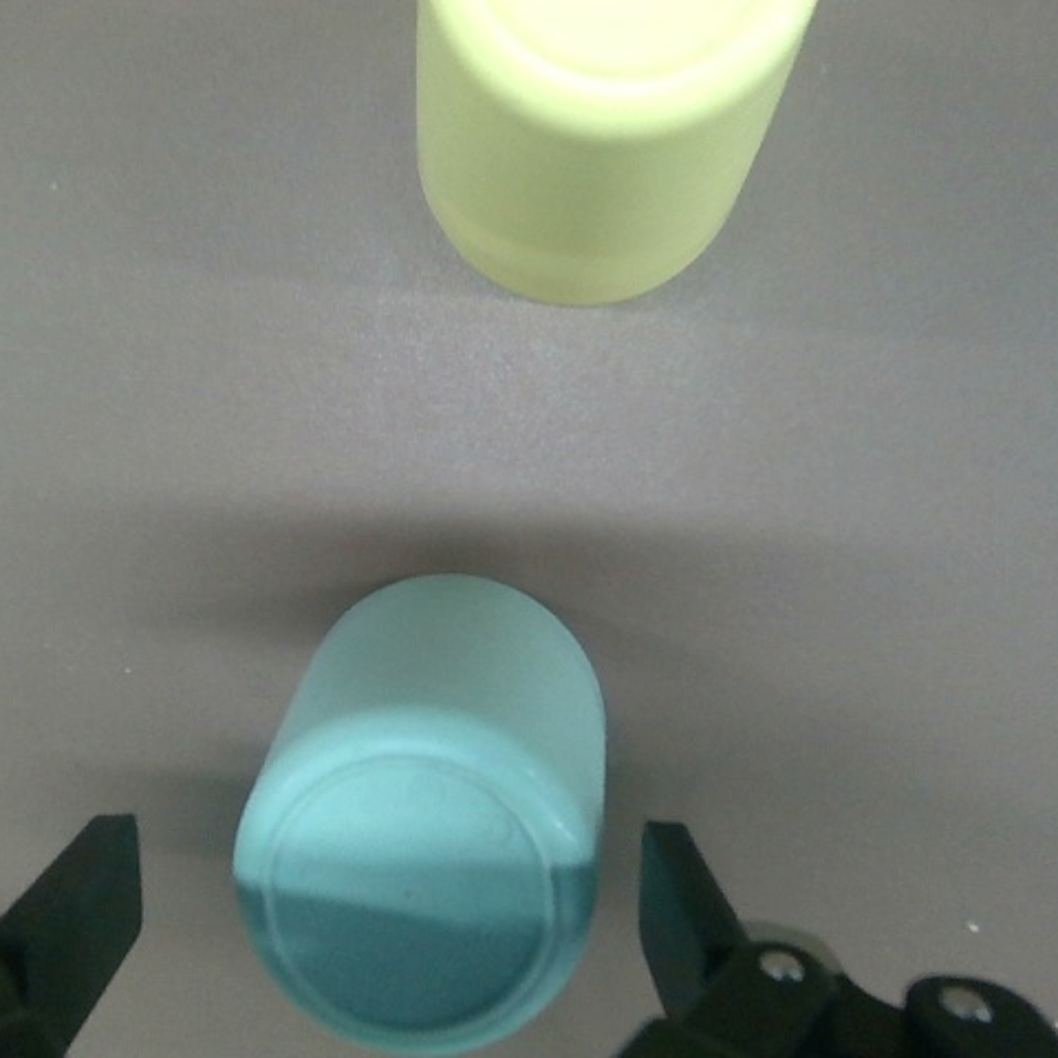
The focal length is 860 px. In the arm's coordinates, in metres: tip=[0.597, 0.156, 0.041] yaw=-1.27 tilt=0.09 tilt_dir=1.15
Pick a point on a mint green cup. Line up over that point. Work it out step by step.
Mint green cup: pixel (422, 821)
Spot straight below the gripper: (399, 842)
Error right in the picture ~ 0.009 m
Error up in the picture ~ 0.019 m
Picture right, in the arm's axes = (cos(yaw), sin(yaw)) = (cos(-1.27), sin(-1.27)) = (0.296, -0.955)
Picture up, in the arm's axes = (-sin(yaw), cos(yaw)) = (0.955, 0.296)
Move = error right * picture right + error up * picture up = 0.009 * (0.296, -0.955) + 0.019 * (0.955, 0.296) = (0.021, -0.003) m
Target = tip + move = (0.597, 0.156) + (0.021, -0.003) = (0.618, 0.153) m
Length of the move = sqrt(0.021**2 + (-0.003)**2) = 0.021 m
Already lined up (within 0.02 m)? 0.021 >= 0.02, so no
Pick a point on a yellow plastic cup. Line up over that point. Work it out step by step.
Yellow plastic cup: pixel (589, 131)
Spot straight below the gripper: (399, 842)
Error right in the picture ~ 0.035 m
Error up in the picture ~ 0.118 m
Picture right, in the arm's axes = (cos(yaw), sin(yaw)) = (cos(-1.27), sin(-1.27)) = (0.296, -0.955)
Picture up, in the arm's axes = (-sin(yaw), cos(yaw)) = (0.955, 0.296)
Move = error right * picture right + error up * picture up = 0.035 * (0.296, -0.955) + 0.118 * (0.955, 0.296) = (0.123, 0.002) m
Target = tip + move = (0.597, 0.156) + (0.123, 0.002) = (0.720, 0.158) m
Length of the move = sqrt(0.123**2 + 0.002**2) = 0.123 m
Already lined up (within 0.02 m)? 0.123 >= 0.02, so no
